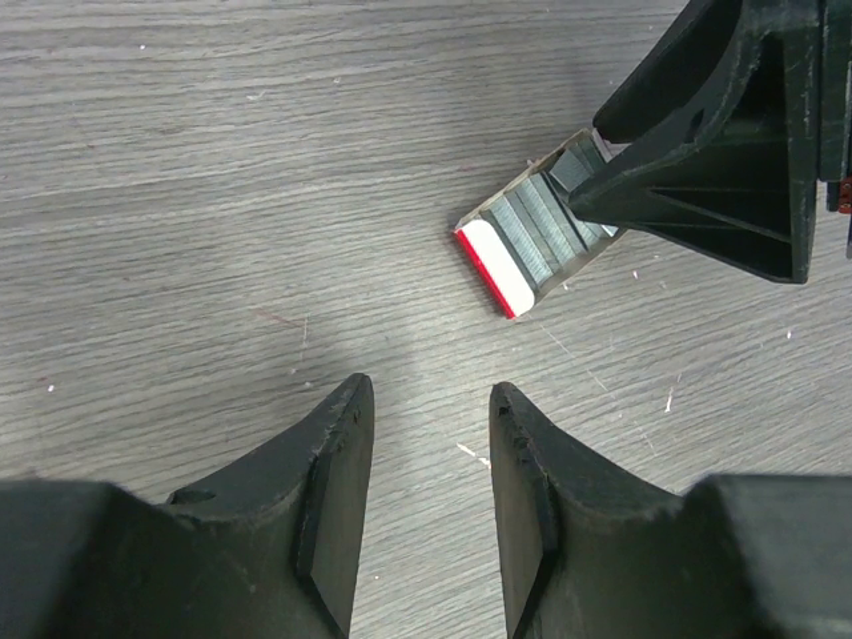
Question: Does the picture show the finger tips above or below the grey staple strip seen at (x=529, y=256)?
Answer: below

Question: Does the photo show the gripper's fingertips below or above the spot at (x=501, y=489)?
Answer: above

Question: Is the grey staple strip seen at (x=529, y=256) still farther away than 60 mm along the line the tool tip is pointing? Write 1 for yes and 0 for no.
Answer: 1

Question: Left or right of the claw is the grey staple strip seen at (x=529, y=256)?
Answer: right

